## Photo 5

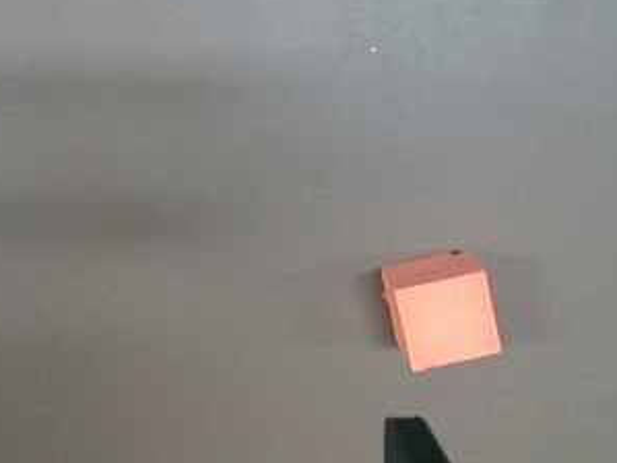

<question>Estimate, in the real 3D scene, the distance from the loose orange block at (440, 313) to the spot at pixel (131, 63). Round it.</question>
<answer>As the crow flies, the loose orange block at (440, 313) to the spot at pixel (131, 63) is 0.28 m.</answer>
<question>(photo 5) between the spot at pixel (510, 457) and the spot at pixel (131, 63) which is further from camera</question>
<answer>Of the spot at pixel (510, 457) and the spot at pixel (131, 63), the one farther from the camera is the spot at pixel (510, 457).</answer>
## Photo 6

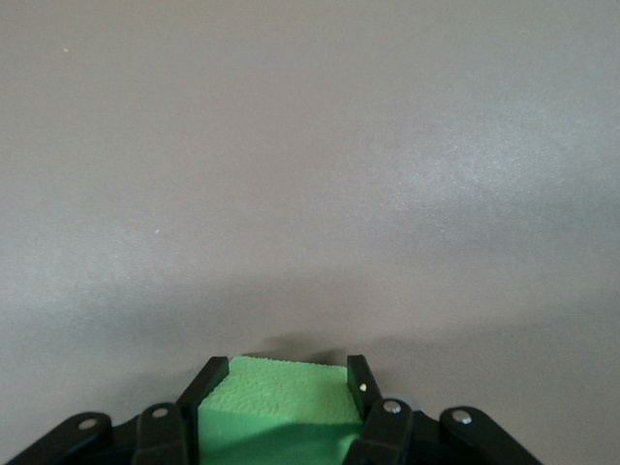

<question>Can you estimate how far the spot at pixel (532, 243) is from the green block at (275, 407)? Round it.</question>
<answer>Straight-line distance, the green block at (275, 407) to the spot at pixel (532, 243): 0.14 m.</answer>
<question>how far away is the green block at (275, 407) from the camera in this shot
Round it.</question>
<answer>Measured from the camera, the green block at (275, 407) is 0.13 m away.</answer>
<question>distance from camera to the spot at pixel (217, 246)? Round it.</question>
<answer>The camera sees the spot at pixel (217, 246) at a depth of 0.18 m.</answer>
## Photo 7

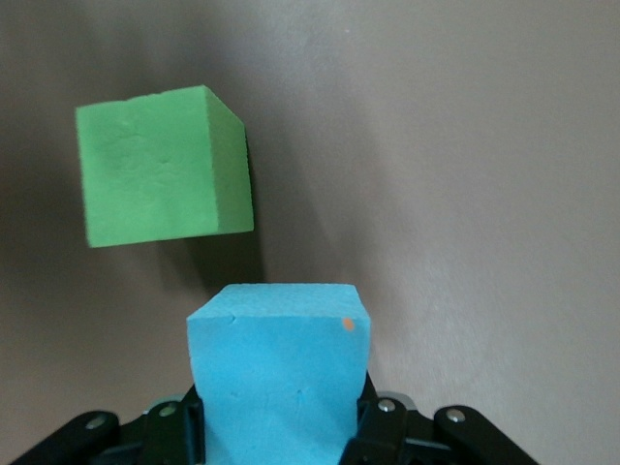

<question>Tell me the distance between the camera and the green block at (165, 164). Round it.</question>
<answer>The green block at (165, 164) appears at a camera distance of 0.15 m.</answer>
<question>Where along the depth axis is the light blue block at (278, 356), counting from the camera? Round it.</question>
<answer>Seen from the camera, the light blue block at (278, 356) lies at a depth of 0.11 m.</answer>
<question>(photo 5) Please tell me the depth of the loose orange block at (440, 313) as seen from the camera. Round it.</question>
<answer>The depth of the loose orange block at (440, 313) is 0.56 m.</answer>
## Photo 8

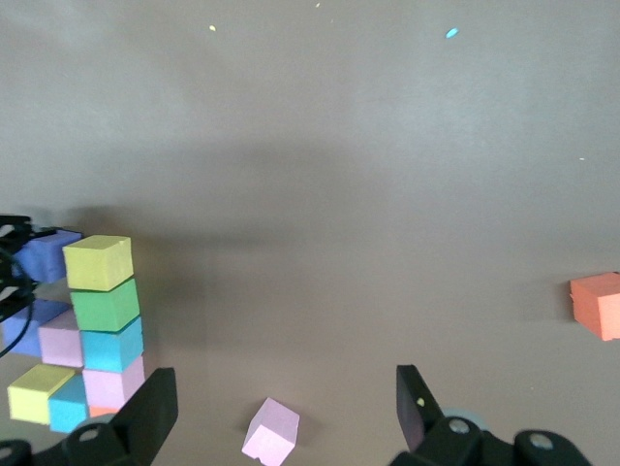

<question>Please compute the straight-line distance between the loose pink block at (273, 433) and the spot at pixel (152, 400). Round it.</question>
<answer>The estimated distance from the spot at pixel (152, 400) to the loose pink block at (273, 433) is 0.47 m.</answer>
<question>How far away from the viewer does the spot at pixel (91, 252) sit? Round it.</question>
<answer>Looking through the camera, the spot at pixel (91, 252) is about 0.49 m away.</answer>
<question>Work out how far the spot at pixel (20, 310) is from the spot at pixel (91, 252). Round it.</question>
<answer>The straight-line distance between the spot at pixel (20, 310) and the spot at pixel (91, 252) is 0.12 m.</answer>
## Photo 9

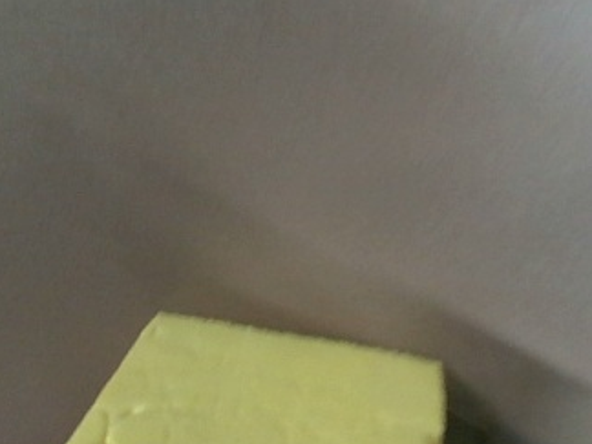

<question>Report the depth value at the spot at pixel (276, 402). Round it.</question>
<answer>In camera coordinates, the spot at pixel (276, 402) has a depth of 0.12 m.</answer>
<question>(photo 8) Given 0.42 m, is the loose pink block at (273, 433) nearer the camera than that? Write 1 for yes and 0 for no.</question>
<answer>0</answer>
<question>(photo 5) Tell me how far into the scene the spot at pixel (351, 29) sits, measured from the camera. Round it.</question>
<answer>The range from the camera to the spot at pixel (351, 29) is 0.56 m.</answer>
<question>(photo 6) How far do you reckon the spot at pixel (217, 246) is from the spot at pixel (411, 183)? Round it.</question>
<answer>Taking depth into account, the spot at pixel (217, 246) and the spot at pixel (411, 183) are 0.10 m apart.</answer>
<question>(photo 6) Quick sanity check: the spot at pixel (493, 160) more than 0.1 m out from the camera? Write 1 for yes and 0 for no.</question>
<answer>1</answer>
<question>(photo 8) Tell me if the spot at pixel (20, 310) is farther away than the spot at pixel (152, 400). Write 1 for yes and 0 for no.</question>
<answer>1</answer>
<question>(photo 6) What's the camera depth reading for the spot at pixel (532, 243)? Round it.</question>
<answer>The z-distance from the camera to the spot at pixel (532, 243) is 0.18 m.</answer>
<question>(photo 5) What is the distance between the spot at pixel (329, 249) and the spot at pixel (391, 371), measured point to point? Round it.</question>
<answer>A straight line from the spot at pixel (329, 249) to the spot at pixel (391, 371) would be 0.11 m long.</answer>
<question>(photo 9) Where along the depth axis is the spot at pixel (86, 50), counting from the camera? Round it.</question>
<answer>The spot at pixel (86, 50) is at a depth of 0.12 m.</answer>
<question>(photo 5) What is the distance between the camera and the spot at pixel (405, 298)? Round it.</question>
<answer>The spot at pixel (405, 298) appears at a camera distance of 0.55 m.</answer>
